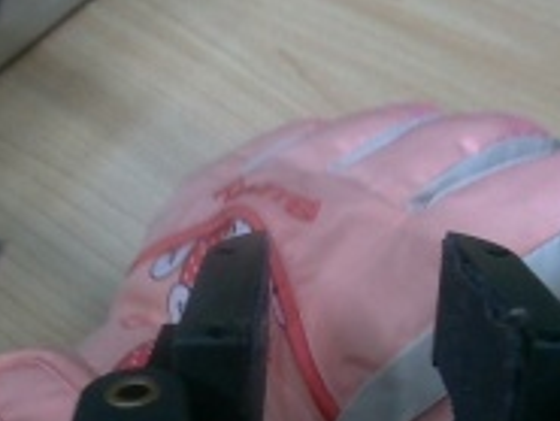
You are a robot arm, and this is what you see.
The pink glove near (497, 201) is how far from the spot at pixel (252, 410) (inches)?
2.7 inches.
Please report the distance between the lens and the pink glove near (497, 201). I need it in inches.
4.8 inches.
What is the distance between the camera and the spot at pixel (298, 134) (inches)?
6.7 inches.
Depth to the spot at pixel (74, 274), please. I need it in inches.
9.1 inches.
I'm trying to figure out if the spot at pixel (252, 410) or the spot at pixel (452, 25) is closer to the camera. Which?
The spot at pixel (252, 410).
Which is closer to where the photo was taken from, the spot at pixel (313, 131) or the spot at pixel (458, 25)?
The spot at pixel (313, 131).
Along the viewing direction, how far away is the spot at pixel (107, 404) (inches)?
2.6 inches.
